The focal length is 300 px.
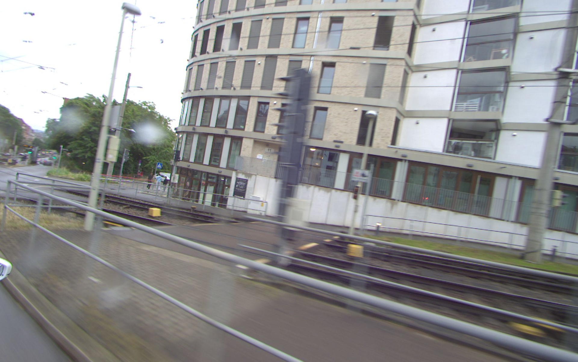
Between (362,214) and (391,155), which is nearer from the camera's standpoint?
(362,214)

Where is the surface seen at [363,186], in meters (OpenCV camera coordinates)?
(4.51, -0.15, 18.26)

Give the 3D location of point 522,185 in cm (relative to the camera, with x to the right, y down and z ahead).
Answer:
(1265, -20, 1619)

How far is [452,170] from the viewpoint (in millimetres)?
17044

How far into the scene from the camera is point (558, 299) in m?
6.96

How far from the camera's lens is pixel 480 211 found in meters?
14.7

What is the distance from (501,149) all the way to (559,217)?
547 cm

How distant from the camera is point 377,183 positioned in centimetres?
1809

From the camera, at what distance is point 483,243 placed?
1455 cm

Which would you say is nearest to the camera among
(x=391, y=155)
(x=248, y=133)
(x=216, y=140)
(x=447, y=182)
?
(x=391, y=155)

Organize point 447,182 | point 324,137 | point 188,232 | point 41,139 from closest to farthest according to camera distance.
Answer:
point 188,232
point 324,137
point 41,139
point 447,182

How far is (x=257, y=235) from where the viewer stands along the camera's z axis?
32.6ft

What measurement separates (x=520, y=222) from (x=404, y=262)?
30.2 feet

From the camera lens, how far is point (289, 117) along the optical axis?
16.0 ft

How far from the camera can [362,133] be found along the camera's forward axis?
60.7ft

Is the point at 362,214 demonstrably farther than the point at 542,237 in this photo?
Yes

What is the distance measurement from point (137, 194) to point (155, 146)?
3741 cm

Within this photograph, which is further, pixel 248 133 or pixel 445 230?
pixel 248 133

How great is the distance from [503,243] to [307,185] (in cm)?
1075

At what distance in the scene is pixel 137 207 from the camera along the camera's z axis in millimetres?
13973

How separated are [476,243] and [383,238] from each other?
5284 mm

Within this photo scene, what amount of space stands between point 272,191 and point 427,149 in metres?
9.81

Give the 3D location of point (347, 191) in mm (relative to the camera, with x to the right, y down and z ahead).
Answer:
(3581, 143, 18577)
